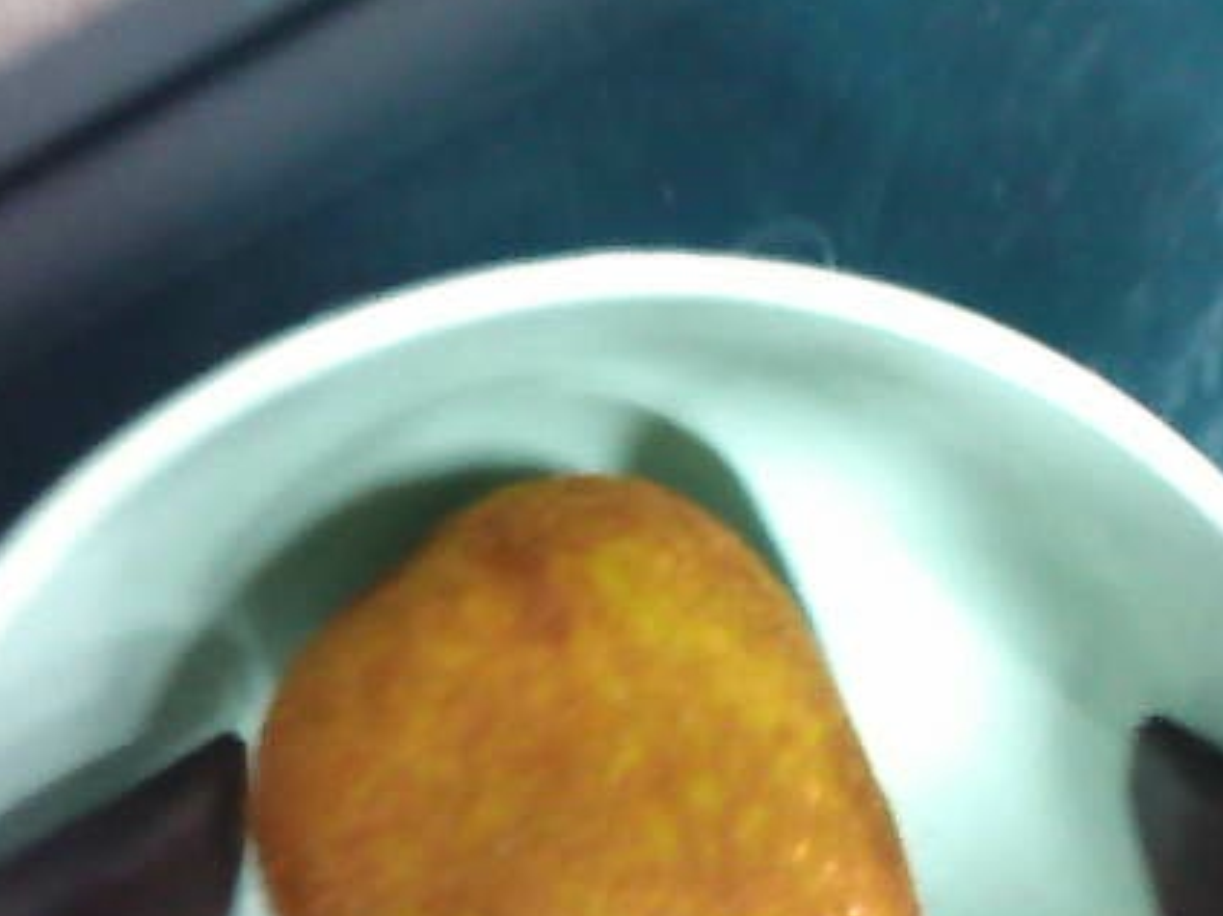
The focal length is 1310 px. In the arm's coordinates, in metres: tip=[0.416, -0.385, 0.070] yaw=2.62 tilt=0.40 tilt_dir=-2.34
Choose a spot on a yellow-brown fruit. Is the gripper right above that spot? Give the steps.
Yellow-brown fruit: at (594, 807)
Spot straight below the gripper: (709, 763)
Error right in the picture ≈ -0.012 m
Error up in the picture ≈ -0.002 m
Picture right, in the arm's axes = (cos(yaw), sin(yaw)) = (cos(2.62), sin(2.62)) = (-0.867, 0.498)
Picture up, in the arm's axes = (-sin(yaw), cos(yaw)) = (-0.498, -0.867)
Move = error right * picture right + error up * picture up = -0.012 * (-0.867, 0.498) + (-0.002) * (-0.498, -0.867) = (0.011, -0.004) m
Goal = tip + move = (0.416, -0.385) + (0.011, -0.004) = (0.427, -0.389) m
Distance to move = sqrt(0.011^2 + (-0.004)^2) = 0.012 m
Lined up (within 0.02 m)? 0.012 < 0.02, so yes
